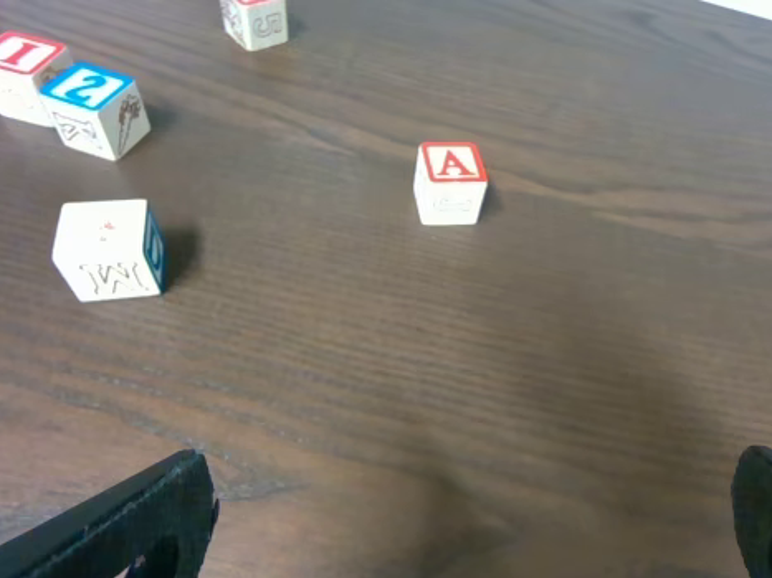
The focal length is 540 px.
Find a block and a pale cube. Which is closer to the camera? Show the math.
Block: at (108, 255), depth ≈ 20.2 cm
Pale cube: at (265, 33), depth ≈ 33.6 cm
Comparison: 20.2 < 33.6
Answer: block
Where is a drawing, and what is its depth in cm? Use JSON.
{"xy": [129, 106], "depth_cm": 26.0}
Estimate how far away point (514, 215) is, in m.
0.294
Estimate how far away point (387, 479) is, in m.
0.199
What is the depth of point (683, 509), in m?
0.214
